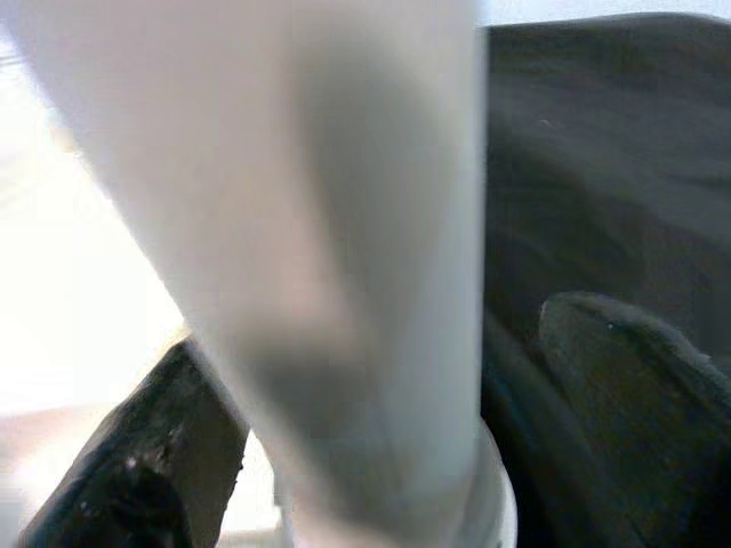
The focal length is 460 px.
Q1. i need the depth for pixel <689, 504>
Give it in centimeters. A rough figure will do.
A1. 6 centimetres

Q2. i need the depth for pixel <605, 323>
Give it in centimeters. A rough figure will do.
A2. 9 centimetres

Q3. i need the depth for pixel <658, 445>
Give it in centimeters. A rough figure will do.
A3. 7 centimetres

